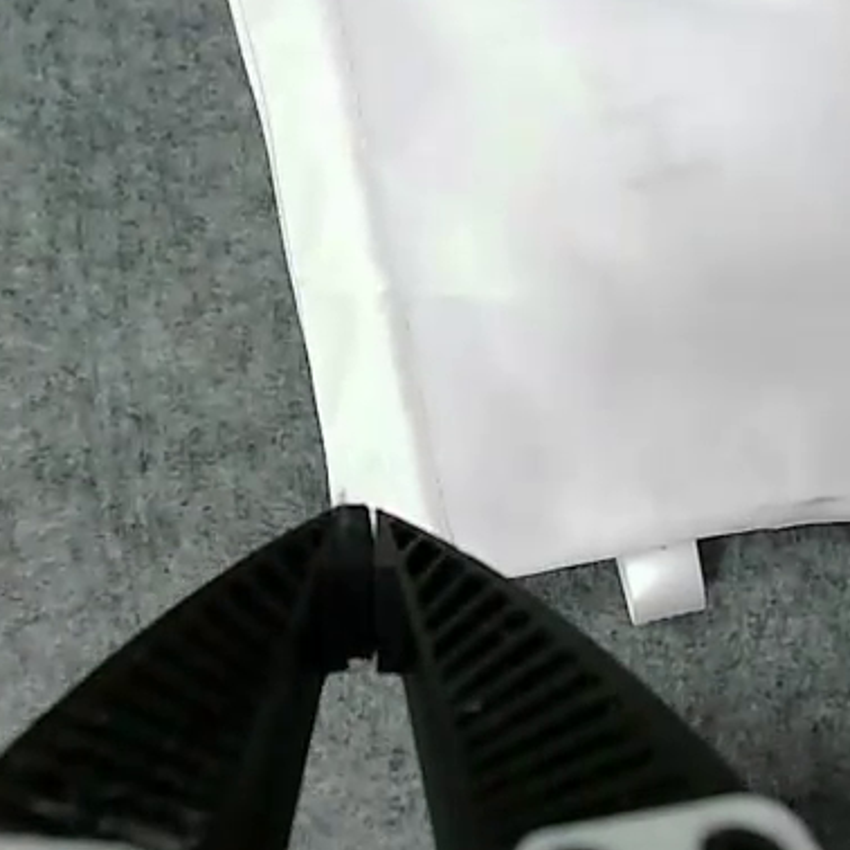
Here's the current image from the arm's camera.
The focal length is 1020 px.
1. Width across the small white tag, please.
~1.5 cm
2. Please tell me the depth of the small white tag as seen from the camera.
~19.4 cm
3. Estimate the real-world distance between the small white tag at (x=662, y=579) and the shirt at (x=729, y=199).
~7.3 cm
